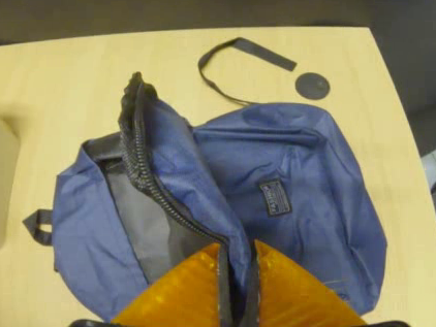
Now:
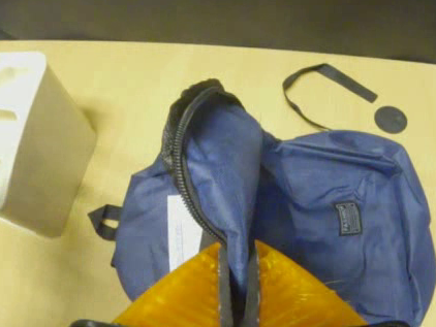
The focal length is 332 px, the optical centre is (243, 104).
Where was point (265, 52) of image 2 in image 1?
[176, 33]
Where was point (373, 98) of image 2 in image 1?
[292, 66]
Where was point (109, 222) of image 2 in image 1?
[43, 227]
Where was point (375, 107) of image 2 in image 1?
[295, 76]
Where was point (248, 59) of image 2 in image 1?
[160, 43]
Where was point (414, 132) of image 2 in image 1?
[339, 97]
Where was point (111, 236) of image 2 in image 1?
[48, 241]
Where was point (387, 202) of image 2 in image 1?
[315, 175]
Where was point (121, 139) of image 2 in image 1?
[42, 141]
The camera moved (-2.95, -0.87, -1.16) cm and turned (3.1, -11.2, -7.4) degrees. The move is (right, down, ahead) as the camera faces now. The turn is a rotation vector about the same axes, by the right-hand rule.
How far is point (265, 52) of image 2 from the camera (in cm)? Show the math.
Same point in image 1: (176, 33)
Lens distortion: too large to triangulate
Estimated depth: about 61.2 cm
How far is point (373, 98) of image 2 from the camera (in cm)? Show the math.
Same point in image 1: (292, 66)
Lens distortion: too large to triangulate
Estimated depth: about 52.3 cm
